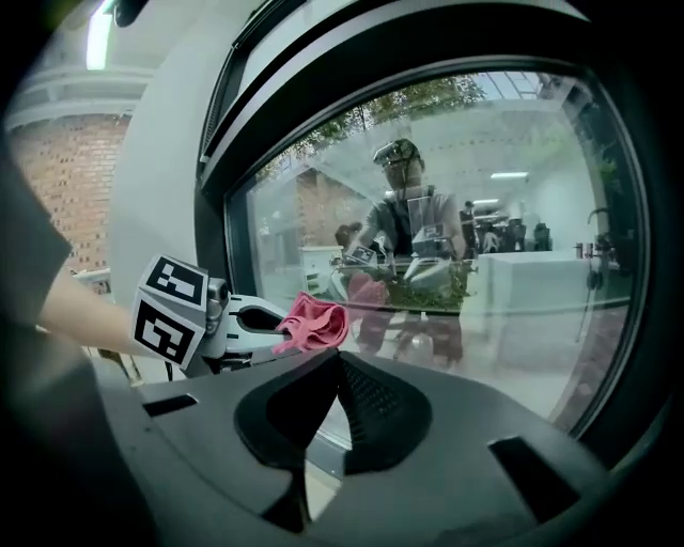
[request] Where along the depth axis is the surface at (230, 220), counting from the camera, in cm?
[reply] approximately 45.8 centimetres
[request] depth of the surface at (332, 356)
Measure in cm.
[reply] approximately 9.5 centimetres
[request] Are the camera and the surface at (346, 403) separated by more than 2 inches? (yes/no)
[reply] yes
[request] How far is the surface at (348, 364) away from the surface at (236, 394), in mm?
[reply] approximately 62 millimetres
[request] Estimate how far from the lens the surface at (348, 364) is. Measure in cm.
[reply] approximately 8.8 centimetres
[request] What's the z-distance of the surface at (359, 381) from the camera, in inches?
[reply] approximately 3.1 inches
